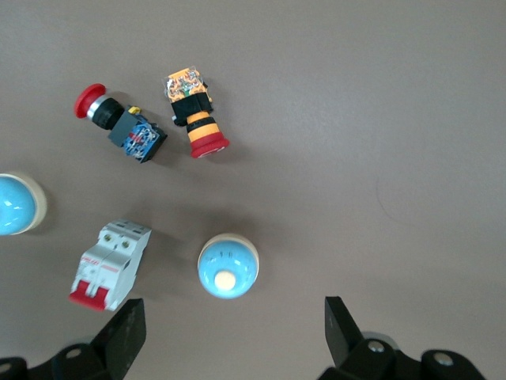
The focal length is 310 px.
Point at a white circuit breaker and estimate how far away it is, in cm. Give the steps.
Position in the image: (107, 265)
Opposite edges: (94, 309), (124, 220)
Span in pixels = √((124 - 94)² + (309 - 220)²) = 94 px
Physical span ≈ 8.8 cm
Depth = focal length · physical span / span in pixels = 310 · 8.8 / 94 = 29.0 cm
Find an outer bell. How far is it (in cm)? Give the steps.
Position in the image: (228, 268)
Opposite edges: (228, 234), (228, 298)
Span in pixels = 298 - 234 = 64 px
Physical span ≈ 6.3 cm
Depth = focal length · physical span / span in pixels = 310 · 6.3 / 64 = 30.5 cm
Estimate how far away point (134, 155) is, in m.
0.28
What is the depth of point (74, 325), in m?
0.35
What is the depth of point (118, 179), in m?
0.32
